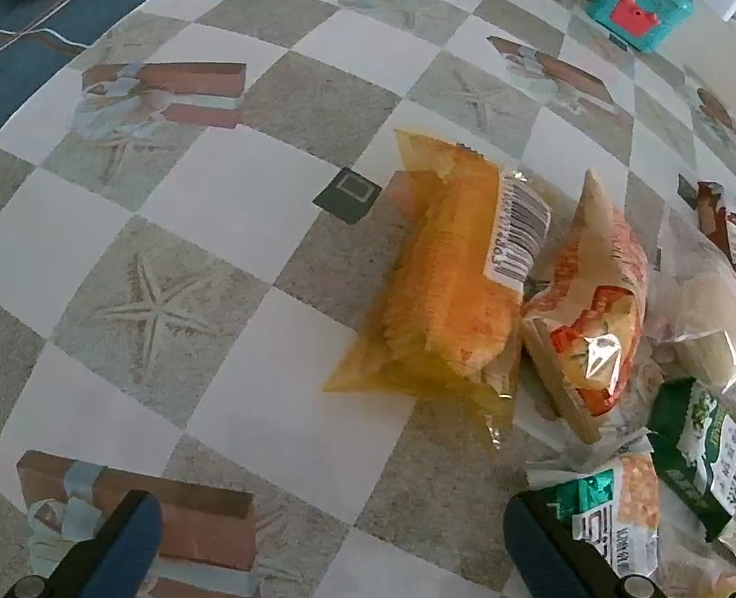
Could you estimate how far the orange chip bag at (x=448, y=282) is from the camera?

0.126 m

What depth does the camera see the surface at (x=251, y=411) at?

0.143 m

What's the camera's distance to the orange-red bag at (x=592, y=310)?

0.142 m

How much distance separates the camera from the surface at (x=186, y=235)?

0.162 m

How far is the orange-red bag at (x=592, y=310) from the surface at (x=251, y=411)?

0.124 m

In this picture, how far from the camera is the surface at (x=235, y=554)?

0.124 m

Is the surface at (x=114, y=158) nearer than 0.08 m to the camera or not? Yes or no?

no

